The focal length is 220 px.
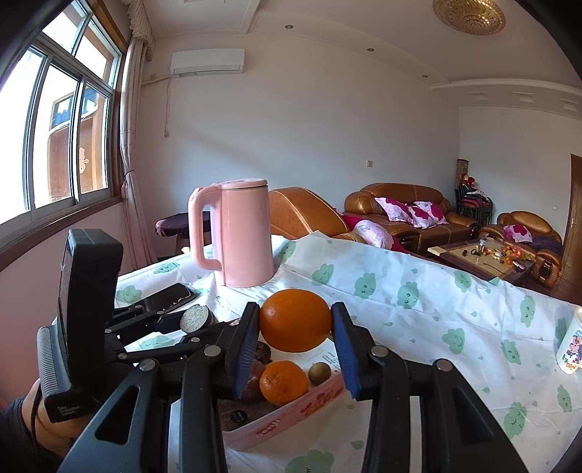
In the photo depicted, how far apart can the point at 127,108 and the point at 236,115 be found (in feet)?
3.89

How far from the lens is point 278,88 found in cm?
208.7

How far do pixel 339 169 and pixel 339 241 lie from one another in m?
2.39

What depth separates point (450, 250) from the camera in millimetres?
1533

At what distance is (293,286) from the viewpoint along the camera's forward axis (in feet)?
1.45

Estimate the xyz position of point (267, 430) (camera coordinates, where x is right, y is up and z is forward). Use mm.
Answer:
(-24, -163, 153)

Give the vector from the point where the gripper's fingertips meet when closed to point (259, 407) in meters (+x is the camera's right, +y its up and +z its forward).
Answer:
(-0.038, -0.137, 0.072)

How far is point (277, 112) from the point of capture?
2187mm

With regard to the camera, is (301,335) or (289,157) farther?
(289,157)

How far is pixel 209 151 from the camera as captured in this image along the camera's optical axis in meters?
2.09

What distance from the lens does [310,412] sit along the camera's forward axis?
18.9cm

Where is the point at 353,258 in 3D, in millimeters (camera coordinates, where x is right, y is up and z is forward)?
(131, -18, 480)

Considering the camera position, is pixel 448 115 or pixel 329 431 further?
pixel 448 115

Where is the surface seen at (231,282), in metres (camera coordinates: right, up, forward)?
(-0.130, -0.067, 0.453)

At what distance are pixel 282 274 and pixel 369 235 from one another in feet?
3.53

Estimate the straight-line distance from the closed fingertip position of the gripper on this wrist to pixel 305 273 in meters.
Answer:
0.37

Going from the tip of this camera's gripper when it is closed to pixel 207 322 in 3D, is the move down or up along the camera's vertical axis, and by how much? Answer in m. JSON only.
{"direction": "down", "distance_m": 0.027}

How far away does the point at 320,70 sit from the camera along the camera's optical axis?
214.5cm

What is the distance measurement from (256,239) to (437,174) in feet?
13.40

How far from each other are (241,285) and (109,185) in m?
1.92

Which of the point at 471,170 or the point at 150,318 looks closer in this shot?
the point at 150,318

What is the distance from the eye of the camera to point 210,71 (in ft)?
5.60

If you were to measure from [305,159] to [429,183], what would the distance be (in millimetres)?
2327

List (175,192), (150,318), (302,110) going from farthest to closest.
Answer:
(302,110) > (175,192) > (150,318)

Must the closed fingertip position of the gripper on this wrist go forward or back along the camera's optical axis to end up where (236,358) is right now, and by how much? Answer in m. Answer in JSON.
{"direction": "back", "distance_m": 0.057}

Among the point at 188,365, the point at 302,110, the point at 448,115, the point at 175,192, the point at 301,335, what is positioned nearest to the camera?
the point at 188,365

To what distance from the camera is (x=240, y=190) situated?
1.302 feet
